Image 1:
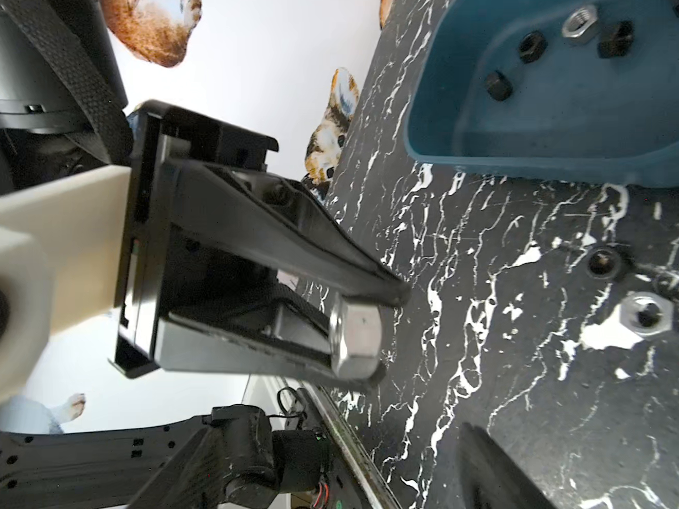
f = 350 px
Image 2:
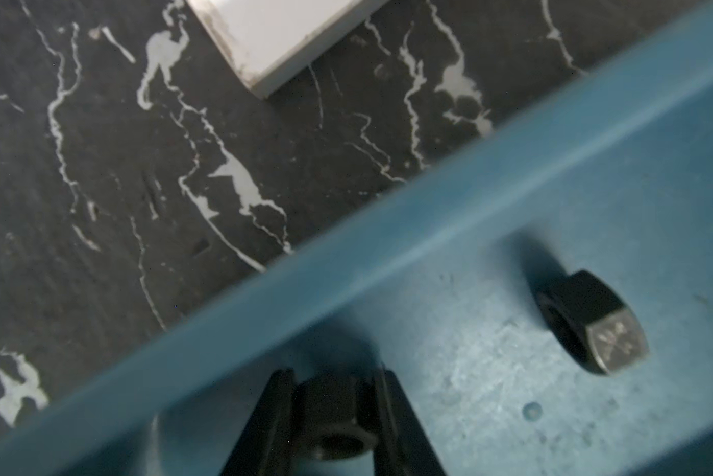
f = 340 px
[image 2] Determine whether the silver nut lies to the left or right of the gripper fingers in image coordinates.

Right.

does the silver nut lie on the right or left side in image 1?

Right.

